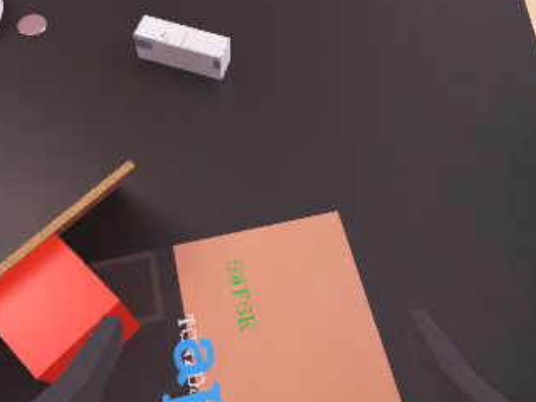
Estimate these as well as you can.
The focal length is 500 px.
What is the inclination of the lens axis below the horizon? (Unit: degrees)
65 deg
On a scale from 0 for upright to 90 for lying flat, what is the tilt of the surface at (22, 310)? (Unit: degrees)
90 deg
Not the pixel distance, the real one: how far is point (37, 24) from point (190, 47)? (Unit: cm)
12.8 centimeters
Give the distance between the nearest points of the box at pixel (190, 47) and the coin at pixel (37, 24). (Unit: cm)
7.7 centimeters
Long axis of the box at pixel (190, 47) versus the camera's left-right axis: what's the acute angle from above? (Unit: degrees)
16 deg
